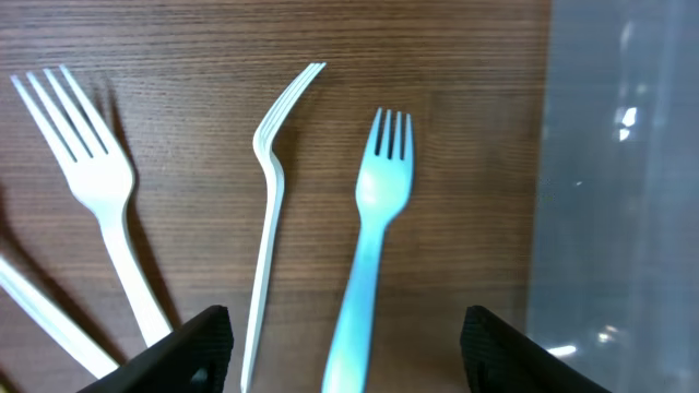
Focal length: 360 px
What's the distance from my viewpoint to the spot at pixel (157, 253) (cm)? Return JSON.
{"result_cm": 17}
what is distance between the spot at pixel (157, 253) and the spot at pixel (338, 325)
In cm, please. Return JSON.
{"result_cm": 10}
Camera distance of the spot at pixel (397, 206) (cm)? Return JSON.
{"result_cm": 17}
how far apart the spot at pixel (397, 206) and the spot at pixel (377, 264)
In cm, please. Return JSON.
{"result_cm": 3}
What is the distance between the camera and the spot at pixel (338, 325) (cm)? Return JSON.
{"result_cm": 19}
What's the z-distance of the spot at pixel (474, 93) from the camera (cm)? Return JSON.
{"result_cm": 18}
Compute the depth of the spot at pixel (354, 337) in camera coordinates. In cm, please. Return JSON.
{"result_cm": 18}
